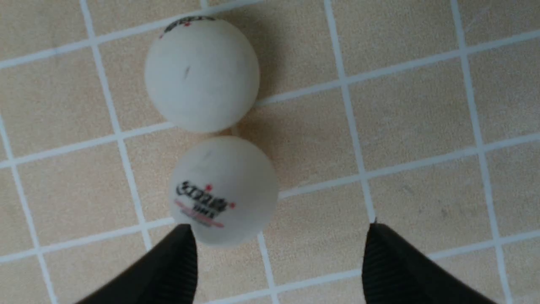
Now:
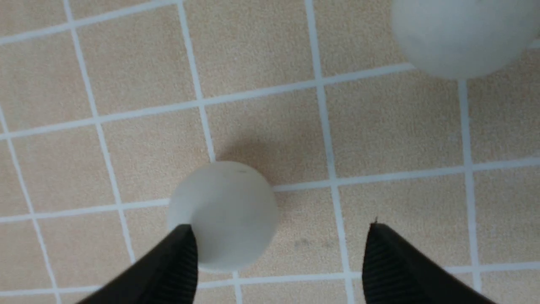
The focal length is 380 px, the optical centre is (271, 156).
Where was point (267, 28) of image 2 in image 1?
[67, 92]
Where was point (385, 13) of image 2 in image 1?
hidden
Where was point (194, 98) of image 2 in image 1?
[6, 158]
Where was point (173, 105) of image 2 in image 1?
out of view
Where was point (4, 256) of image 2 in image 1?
out of view
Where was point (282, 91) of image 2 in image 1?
[87, 147]
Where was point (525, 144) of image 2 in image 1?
[291, 177]
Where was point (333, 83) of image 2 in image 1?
[132, 137]
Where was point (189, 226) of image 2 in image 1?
on the gripper
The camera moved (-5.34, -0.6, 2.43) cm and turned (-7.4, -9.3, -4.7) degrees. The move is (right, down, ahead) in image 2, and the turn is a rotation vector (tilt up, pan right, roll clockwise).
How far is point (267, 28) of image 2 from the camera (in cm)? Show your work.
In image 1: (67, 92)
Lens distortion: small
Corrected for the turn = (67, 92) rotated by (7.4, 9.3, 4.7) degrees = (143, 33)
Parallax in x = 143 - 267 = -124 px
Pixels from centre = 143 - 271 = -128 px
Depth = (focal length · move right - pixels from centre · move ahead) / parallax = (380 · (-5.34) - (-128) · 2.43) / (-124) = (-2029.2 - (-311.04)) / (-124) = -1718.16 / (-124) = 13.9 cm
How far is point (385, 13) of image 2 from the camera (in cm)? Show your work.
In image 1: hidden, so can't triangulate
Depth ≈ 13.1 cm
